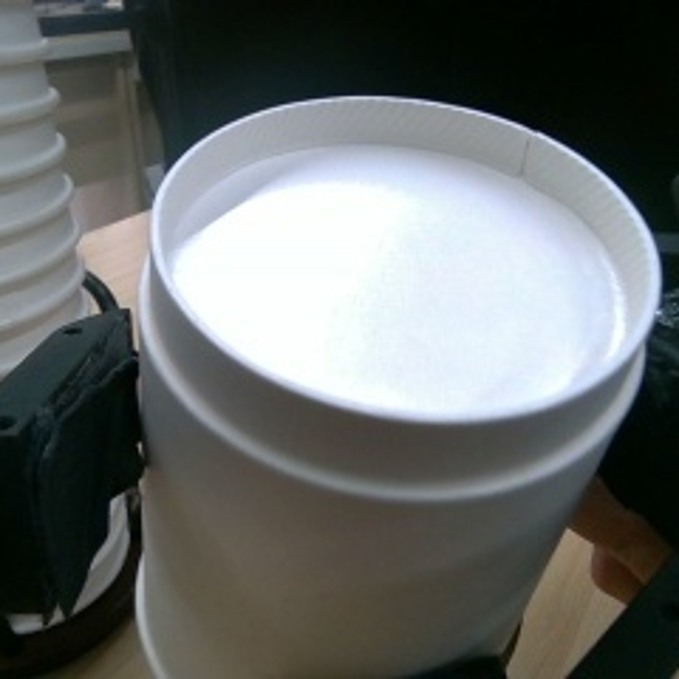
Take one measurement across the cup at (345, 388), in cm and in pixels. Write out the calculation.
True size ≈ 5.8 cm
Edges: (142, 386), (634, 391)
Apparent size = √((634 − 142)² + (391 − 386)²) = 492 px
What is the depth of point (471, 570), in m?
0.070
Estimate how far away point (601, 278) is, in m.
0.079
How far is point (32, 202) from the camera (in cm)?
17.3
